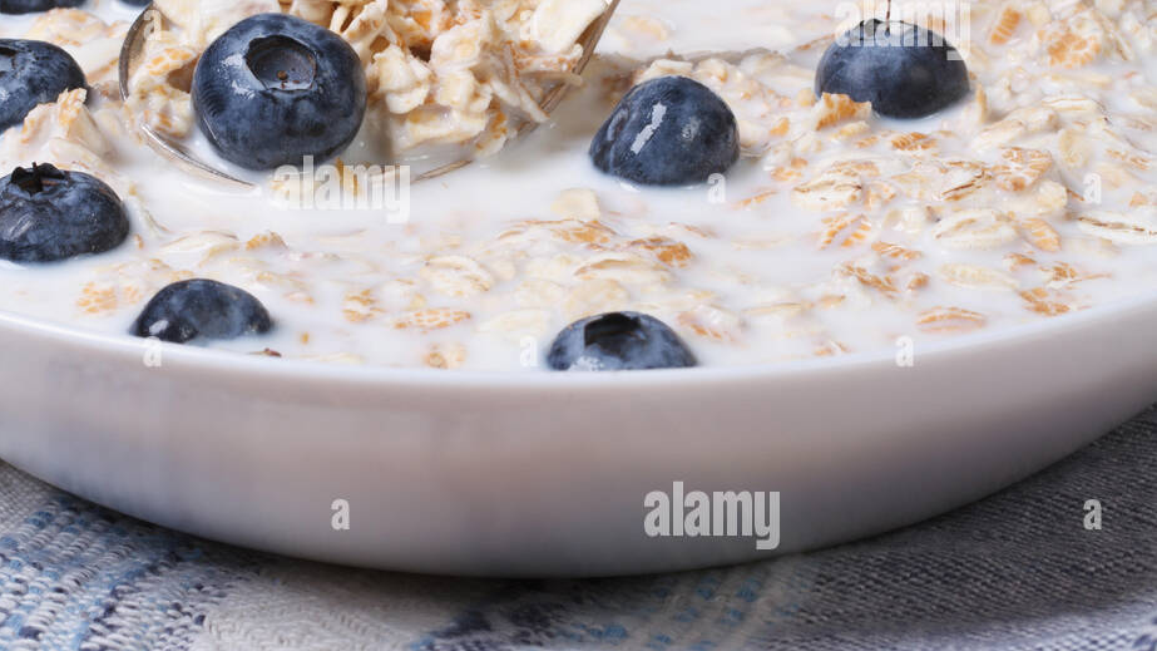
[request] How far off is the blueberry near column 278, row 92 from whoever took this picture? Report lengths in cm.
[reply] About 30.2cm.
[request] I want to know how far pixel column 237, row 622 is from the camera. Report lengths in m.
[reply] About 0.290m.
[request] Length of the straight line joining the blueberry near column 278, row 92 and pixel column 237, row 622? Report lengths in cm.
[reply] About 5.2cm.
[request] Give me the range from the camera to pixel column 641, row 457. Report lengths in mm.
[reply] About 268mm.
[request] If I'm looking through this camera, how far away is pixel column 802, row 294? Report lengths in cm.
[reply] About 29.0cm.
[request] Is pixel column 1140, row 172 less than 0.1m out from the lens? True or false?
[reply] False.
